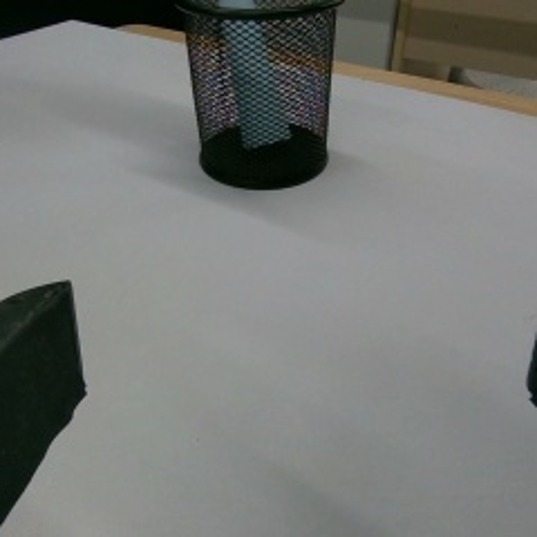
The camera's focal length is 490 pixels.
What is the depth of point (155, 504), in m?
0.149
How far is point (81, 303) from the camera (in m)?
0.219
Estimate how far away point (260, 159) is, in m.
0.279
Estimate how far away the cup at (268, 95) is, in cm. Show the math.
Physical size ~ 7.7 cm
Endpoints: (193, 95), (330, 95)
Size in pixels = 330 - 193 = 137 px
Distance from the camera = focal length * physical size / size in pixels = 490 * 7.7 / 137 = 27.5 cm
